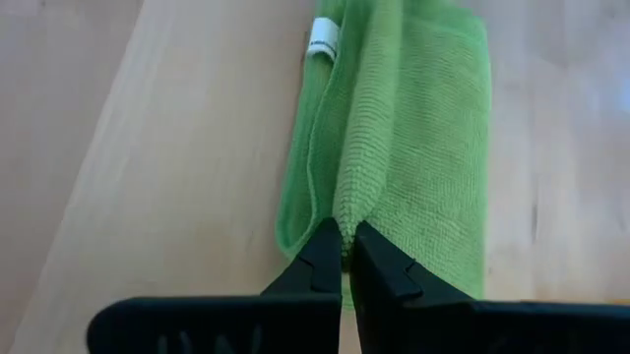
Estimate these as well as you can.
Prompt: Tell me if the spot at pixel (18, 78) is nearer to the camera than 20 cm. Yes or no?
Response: yes

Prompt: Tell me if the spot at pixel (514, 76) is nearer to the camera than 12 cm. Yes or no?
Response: no

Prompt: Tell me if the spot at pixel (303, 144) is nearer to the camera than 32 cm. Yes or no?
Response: yes

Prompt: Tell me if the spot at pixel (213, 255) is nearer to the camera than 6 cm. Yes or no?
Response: no

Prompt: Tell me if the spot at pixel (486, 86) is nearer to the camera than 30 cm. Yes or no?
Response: yes

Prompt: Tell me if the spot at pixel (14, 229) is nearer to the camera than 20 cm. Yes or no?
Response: yes

